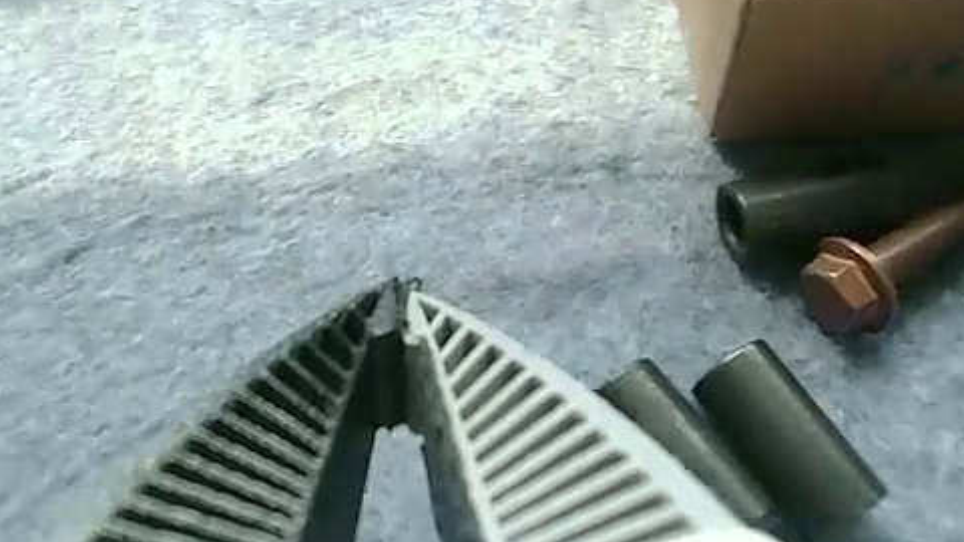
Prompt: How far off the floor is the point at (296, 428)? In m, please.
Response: 0.086

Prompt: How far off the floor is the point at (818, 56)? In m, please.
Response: 0.034

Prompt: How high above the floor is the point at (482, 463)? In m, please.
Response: 0.086

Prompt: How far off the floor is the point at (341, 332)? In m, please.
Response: 0.072

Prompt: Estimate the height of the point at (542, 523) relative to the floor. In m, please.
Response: 0.092

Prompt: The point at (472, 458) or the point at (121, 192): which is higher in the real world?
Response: point at (472, 458)

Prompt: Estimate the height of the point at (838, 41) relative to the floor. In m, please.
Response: 0.038

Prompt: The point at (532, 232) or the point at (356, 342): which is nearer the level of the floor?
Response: point at (532, 232)

